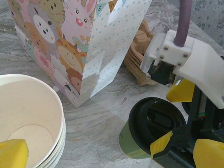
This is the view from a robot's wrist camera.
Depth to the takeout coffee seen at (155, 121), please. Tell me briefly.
Around 8.9 in.

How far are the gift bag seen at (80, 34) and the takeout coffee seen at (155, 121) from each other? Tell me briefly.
Estimated: 5.8 in.

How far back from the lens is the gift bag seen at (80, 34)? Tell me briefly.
About 7.6 in.

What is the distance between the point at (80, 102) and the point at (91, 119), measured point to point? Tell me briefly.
roughly 1.6 in

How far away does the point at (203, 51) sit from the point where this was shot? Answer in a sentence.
The camera is 5.9 in from the point at (203, 51).

